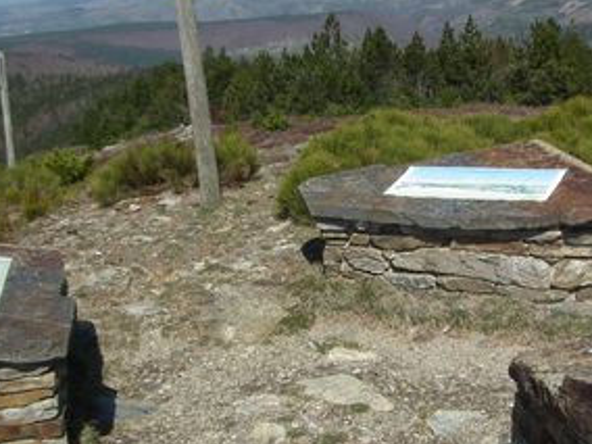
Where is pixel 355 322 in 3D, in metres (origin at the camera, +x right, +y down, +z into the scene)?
(0.47, 0.77, 6.10)

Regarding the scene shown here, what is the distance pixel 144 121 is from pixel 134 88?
6103 millimetres

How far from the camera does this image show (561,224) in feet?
18.2

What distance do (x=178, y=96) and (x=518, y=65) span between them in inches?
741

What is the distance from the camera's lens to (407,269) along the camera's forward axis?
20.5 ft

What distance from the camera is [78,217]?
9.89 metres

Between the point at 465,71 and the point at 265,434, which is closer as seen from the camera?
the point at 265,434

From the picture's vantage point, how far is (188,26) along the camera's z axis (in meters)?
8.84

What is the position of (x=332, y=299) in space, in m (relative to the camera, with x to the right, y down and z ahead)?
(0.30, 0.62, 6.40)

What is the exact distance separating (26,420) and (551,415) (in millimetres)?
2732

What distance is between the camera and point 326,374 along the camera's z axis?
5.36 metres

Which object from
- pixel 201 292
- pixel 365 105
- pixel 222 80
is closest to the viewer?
pixel 201 292

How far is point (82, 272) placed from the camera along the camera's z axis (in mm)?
7762

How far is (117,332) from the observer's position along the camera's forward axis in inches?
249

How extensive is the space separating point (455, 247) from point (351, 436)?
2.04 metres

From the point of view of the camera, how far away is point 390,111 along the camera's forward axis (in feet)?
38.3

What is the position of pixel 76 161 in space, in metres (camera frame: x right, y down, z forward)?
(-3.14, -0.87, 11.91)

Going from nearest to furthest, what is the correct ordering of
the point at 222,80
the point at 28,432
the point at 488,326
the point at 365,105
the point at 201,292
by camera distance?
the point at 28,432 → the point at 488,326 → the point at 201,292 → the point at 365,105 → the point at 222,80

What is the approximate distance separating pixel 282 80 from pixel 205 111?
111 ft

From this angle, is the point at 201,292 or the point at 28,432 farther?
the point at 201,292

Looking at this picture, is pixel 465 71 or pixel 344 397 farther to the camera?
pixel 465 71

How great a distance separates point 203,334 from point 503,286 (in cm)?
232

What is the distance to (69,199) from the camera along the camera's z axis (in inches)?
423
